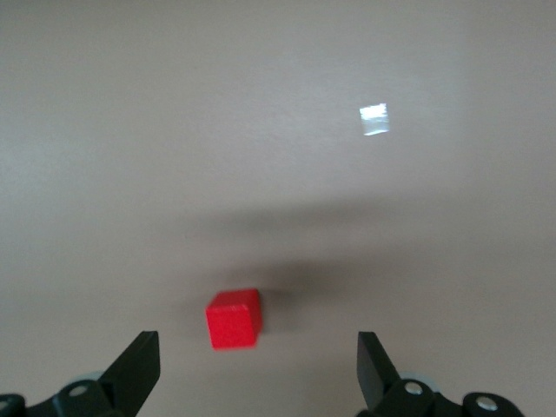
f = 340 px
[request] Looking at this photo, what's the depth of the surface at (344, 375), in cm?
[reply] About 39.8 cm from the camera.
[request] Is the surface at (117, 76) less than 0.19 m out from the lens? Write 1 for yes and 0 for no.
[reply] 0
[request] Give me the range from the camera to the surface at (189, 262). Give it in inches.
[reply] Looks like 15.6 in.
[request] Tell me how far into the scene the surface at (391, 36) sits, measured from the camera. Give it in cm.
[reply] 33.6 cm from the camera.
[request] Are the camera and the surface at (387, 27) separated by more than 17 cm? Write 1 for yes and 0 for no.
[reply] 1
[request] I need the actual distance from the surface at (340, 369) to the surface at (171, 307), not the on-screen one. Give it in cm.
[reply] Approximately 21.6 cm.
